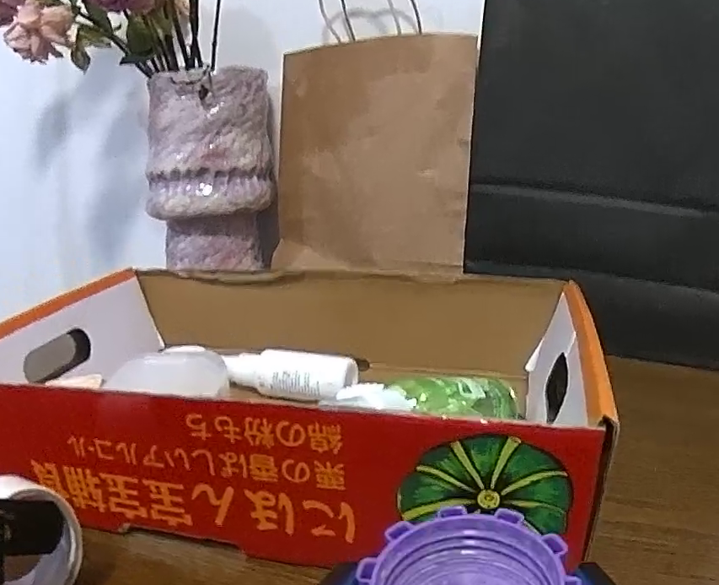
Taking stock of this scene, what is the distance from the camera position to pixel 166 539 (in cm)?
24.5

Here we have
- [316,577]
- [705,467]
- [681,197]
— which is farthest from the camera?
[681,197]

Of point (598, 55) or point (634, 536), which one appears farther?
point (598, 55)

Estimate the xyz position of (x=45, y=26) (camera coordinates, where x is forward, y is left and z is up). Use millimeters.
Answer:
(528, 318, 277)

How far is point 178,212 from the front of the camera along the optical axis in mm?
601

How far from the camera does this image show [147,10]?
53.2cm

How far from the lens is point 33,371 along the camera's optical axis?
1.153ft

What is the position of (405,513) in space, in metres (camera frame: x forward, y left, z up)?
(0.208, -0.015, -0.077)

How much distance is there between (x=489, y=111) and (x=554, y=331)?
20.7 cm

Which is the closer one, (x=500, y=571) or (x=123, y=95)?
(x=500, y=571)

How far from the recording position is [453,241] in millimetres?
557

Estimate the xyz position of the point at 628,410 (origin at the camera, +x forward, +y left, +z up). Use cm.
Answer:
(36.9, -17.2, -7.2)

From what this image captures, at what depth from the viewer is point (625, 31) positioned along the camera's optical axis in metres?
0.437

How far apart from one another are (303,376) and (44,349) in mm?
172

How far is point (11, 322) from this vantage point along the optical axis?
344 mm

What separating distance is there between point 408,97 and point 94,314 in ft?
1.079

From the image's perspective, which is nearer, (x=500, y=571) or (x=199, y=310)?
(x=500, y=571)

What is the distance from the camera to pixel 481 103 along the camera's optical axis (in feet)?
1.610

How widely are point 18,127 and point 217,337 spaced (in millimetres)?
654

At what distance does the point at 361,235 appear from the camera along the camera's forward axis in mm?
590

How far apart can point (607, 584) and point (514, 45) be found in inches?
17.90

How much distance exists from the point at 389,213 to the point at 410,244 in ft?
0.116

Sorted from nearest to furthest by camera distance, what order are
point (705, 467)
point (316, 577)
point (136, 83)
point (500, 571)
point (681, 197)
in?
1. point (500, 571)
2. point (316, 577)
3. point (705, 467)
4. point (681, 197)
5. point (136, 83)
